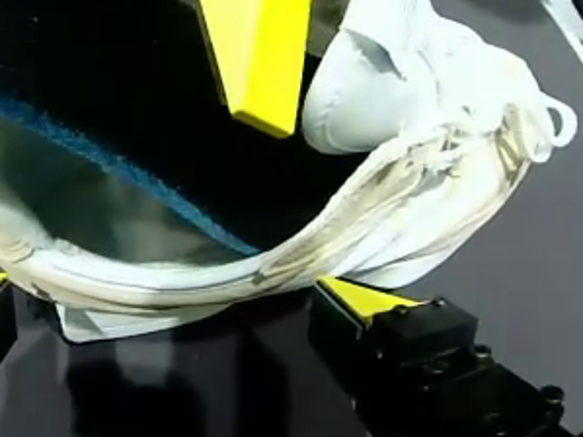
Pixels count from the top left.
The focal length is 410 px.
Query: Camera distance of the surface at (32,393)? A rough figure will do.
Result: approximately 0.15 m
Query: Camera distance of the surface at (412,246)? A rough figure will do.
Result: approximately 0.16 m
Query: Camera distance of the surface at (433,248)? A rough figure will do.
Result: approximately 0.18 m
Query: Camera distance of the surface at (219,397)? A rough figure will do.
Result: approximately 0.17 m
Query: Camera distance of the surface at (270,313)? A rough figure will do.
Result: approximately 0.19 m
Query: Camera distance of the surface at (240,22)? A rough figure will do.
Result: approximately 0.07 m
